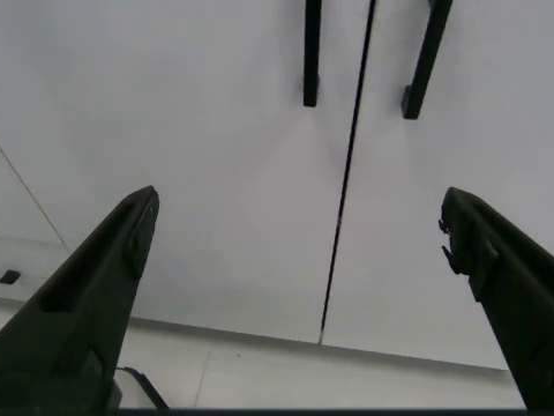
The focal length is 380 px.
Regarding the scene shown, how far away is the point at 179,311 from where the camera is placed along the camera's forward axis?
0.666m

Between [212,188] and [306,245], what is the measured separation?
134 millimetres

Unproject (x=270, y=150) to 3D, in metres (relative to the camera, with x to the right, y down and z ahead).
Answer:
(-0.007, -0.055, 0.368)

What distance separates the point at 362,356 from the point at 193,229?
434mm

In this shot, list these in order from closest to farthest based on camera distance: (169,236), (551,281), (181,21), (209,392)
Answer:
(551,281) < (181,21) < (169,236) < (209,392)

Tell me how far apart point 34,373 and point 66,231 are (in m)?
0.547

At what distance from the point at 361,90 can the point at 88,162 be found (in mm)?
308

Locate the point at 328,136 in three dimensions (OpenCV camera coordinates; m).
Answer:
(0.046, -0.064, 0.344)

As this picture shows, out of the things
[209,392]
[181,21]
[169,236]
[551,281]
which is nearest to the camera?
[551,281]

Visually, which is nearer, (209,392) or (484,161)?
(484,161)

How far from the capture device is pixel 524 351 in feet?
0.275

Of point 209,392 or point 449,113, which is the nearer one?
point 449,113

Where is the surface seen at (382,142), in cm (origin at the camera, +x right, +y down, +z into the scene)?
(9.4, -5.8, 33.9)

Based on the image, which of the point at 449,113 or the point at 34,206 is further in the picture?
the point at 34,206

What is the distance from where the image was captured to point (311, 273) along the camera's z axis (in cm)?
50.9

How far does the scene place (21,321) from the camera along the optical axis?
0.070m

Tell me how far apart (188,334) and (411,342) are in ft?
1.392

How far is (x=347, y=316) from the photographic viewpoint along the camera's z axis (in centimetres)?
57.4

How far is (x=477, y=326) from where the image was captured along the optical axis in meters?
0.535

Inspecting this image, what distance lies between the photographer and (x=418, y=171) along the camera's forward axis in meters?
0.356

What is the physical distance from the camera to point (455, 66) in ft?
0.918

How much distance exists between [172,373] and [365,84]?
64.6 centimetres

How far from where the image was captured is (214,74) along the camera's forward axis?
0.317 meters
